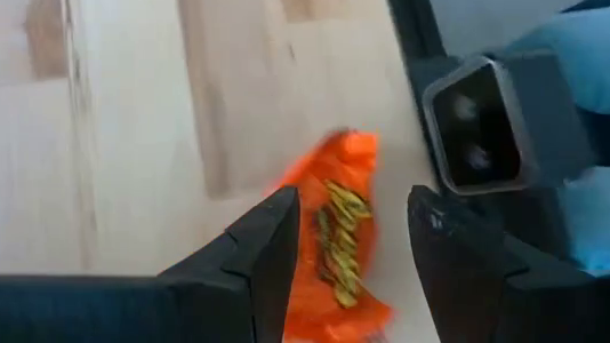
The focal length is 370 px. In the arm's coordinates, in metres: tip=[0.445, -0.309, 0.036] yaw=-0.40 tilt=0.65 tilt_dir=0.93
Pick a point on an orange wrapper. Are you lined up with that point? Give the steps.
Orange wrapper: pixel (338, 240)
Spot straight below the gripper: (341, 211)
Offset right in the image ~ 0.000 m
Offset up in the image ~ -0.010 m
Image right, in the arm's axes = (cos(yaw), sin(yaw)) = (cos(-0.40), sin(-0.40)) = (0.921, -0.389)
Image up, in the arm's axes = (-sin(yaw), cos(yaw)) = (0.389, 0.921)
Move = offset right * image right + offset up * image up = 0.000 * (0.921, -0.389) + (-0.010) * (0.389, 0.921) = (-0.004, -0.009) m
Target = tip + move = (0.445, -0.309) + (-0.004, -0.009) = (0.441, -0.318) m
Distance to move = sqrt((-0.004)**2 + (-0.009)**2) = 0.010 m
Lined up (within 0.02 m)? 0.010 < 0.02, so yes
